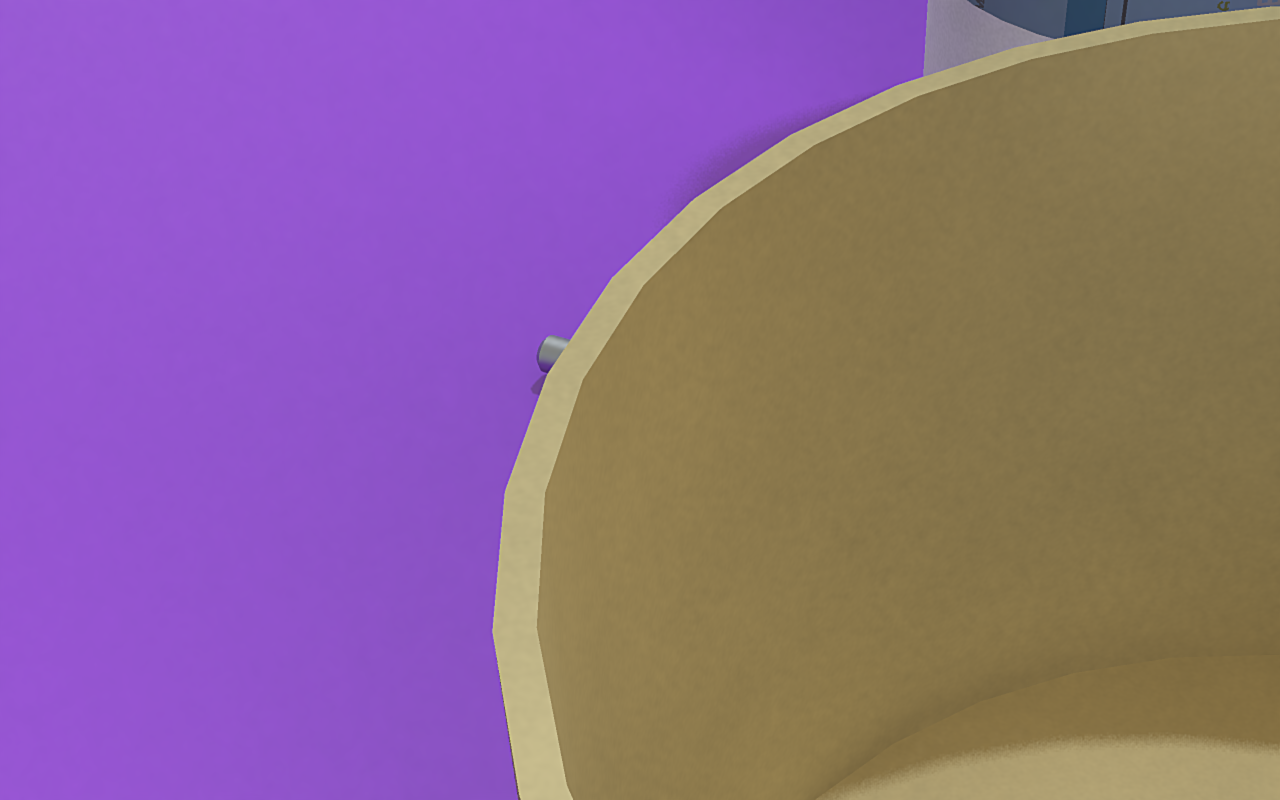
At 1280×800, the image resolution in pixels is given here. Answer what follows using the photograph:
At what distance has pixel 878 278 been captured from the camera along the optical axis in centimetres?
19.4

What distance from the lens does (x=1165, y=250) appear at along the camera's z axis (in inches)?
8.30

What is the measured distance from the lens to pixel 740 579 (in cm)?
19.7

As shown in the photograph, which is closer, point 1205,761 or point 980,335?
point 980,335

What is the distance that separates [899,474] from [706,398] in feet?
0.14

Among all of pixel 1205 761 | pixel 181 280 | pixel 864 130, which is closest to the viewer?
pixel 864 130

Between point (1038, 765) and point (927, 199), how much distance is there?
0.08 metres

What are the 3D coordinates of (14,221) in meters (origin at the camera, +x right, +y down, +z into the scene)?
(-0.120, -0.034, 0.358)

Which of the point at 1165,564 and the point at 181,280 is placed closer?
the point at 1165,564

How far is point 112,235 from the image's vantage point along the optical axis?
353 mm

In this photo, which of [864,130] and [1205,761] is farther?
[1205,761]

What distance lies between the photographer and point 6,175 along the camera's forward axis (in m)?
0.37

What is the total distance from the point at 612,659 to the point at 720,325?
3.3 cm

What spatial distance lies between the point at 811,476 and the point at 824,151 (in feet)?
0.13

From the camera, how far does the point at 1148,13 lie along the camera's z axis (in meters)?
0.30

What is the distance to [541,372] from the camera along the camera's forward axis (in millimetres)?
313

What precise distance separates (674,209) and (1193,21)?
165 millimetres

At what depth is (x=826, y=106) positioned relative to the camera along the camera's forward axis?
38.4cm

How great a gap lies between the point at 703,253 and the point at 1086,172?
55 millimetres

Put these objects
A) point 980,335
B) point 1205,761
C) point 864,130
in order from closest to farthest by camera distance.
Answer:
point 864,130 → point 980,335 → point 1205,761

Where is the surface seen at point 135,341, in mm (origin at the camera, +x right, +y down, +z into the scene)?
(-87, -10, 324)

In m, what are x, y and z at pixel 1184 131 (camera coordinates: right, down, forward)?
(0.059, -0.029, 0.202)

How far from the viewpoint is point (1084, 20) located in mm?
311
